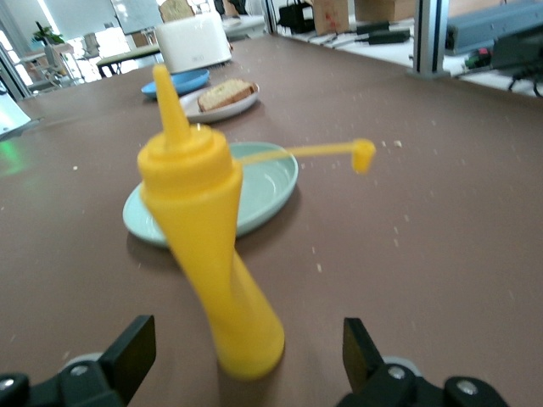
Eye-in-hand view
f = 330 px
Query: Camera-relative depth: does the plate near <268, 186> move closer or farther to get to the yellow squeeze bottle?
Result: closer
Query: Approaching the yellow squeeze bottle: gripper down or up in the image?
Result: up
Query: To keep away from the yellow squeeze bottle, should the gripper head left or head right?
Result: right
